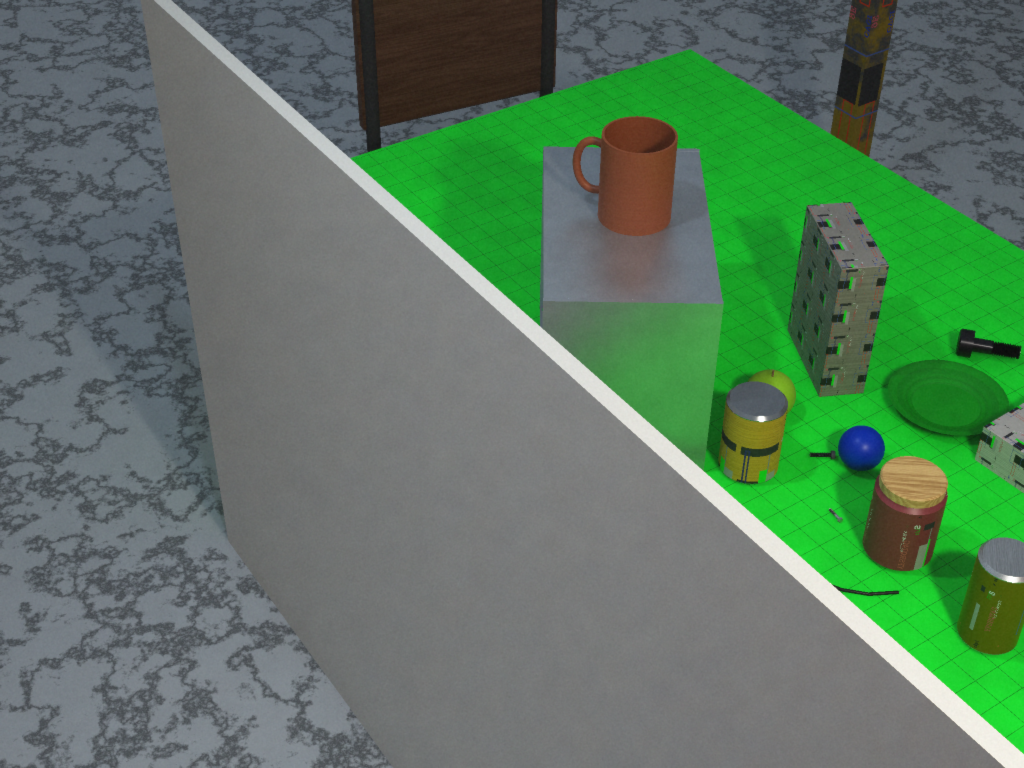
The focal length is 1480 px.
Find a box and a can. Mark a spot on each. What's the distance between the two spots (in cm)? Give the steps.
Box: pixel (836, 298), depth ≈ 185.4 cm
Can: pixel (752, 432), depth ≈ 176.7 cm
Difference in the image plane ≈ 20.3 cm
Depth difference = 185.4 − 176.7 = 8.7 cm
Total distance = √(difference in the image plane² + depth difference²) = √(20.3² + 8.7²) = 22.1 cm
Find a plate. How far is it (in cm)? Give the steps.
Pixel: (947, 396)
Opposite edges: (889, 382), (1006, 412)
Apparent size = √((1006 − 889)² + (412 − 382)²) = 121 px
Physical size ≈ 15.1 cm
Distance = focal length × physical size / apparent size = 1480 × 15.1 / 121 = 184.7 cm
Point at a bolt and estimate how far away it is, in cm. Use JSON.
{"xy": [983, 346], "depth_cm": 200.3}
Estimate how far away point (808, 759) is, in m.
1.28
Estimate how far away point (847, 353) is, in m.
1.91
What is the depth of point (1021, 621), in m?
1.59
